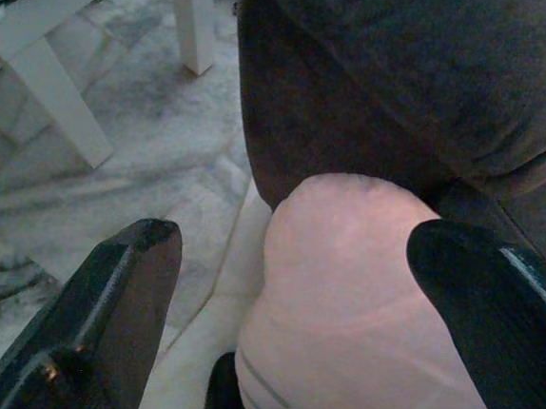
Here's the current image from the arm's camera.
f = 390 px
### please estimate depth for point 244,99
about 39.8 cm

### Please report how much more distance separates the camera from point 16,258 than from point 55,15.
about 21.2 cm

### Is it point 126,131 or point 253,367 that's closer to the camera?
point 253,367

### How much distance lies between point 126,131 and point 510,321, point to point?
about 74.9 cm

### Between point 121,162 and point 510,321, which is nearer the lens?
point 510,321

